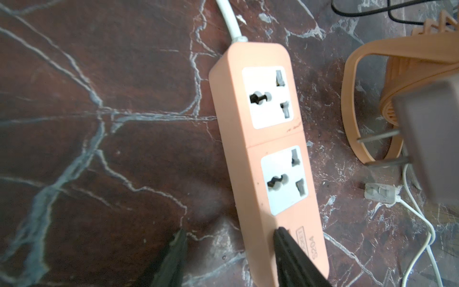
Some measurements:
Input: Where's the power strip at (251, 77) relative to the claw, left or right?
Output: right
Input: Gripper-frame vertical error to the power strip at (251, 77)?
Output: up 0.078 m
